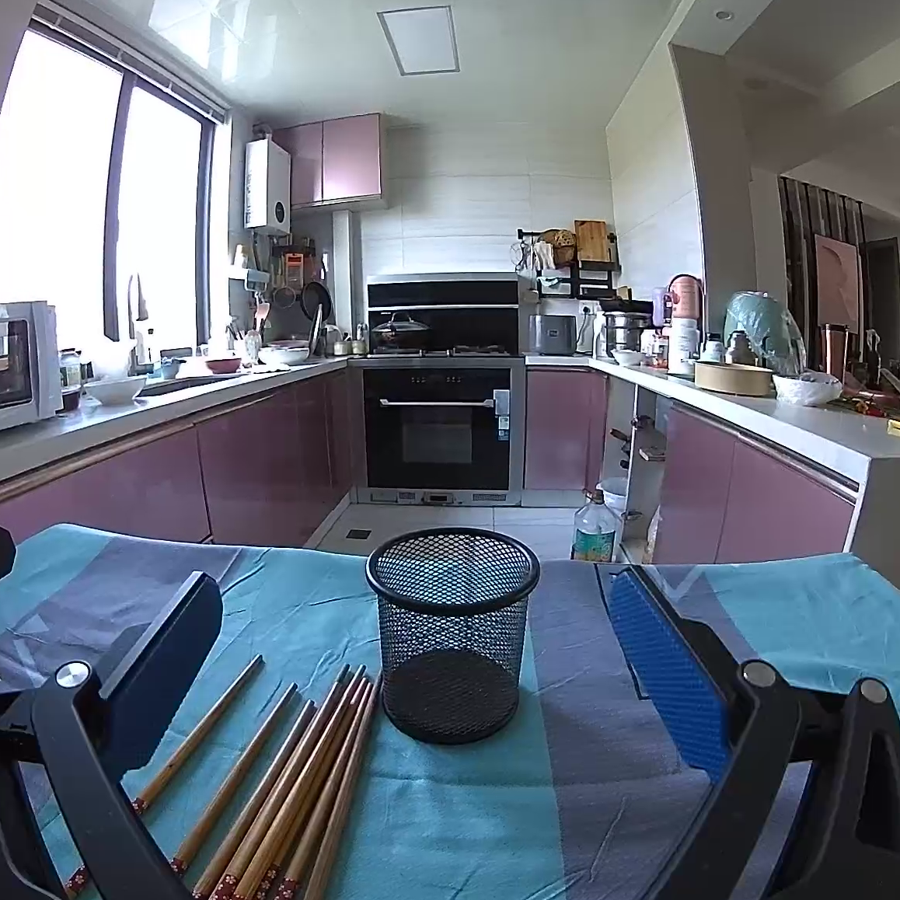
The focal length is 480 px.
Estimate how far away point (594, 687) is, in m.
0.245
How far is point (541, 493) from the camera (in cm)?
234.5
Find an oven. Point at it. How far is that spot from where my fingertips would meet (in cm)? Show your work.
Where the fingertips would meet: pixel (416, 575), depth ≈ 12.9 cm
Oven: pixel (441, 422), depth ≈ 233.7 cm
Ahead = object depth − fingertip depth = 233.7 − 12.9 = 220.8 cm
Right of the fingertips ≈ 14.0 cm
Down from the fingertips ≈ -13.9 cm
Distance = √(ahead² + right² + down²) = √(220.8² + 14.0² + (-13.9)²) = 221.7 cm
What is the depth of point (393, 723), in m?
0.229
